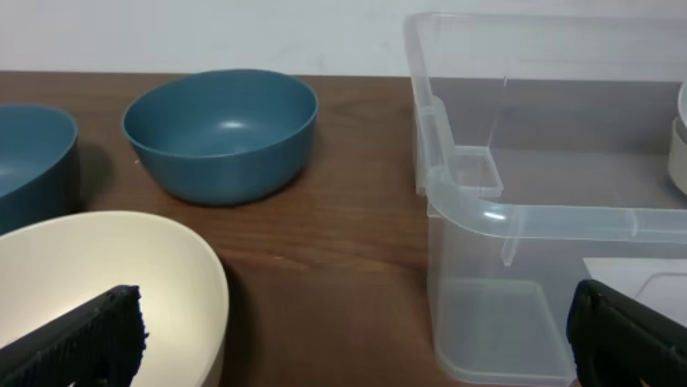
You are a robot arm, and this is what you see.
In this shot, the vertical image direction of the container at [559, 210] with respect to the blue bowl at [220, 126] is down.
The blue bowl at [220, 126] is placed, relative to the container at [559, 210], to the left in this shot.
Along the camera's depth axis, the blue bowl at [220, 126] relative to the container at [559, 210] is farther.
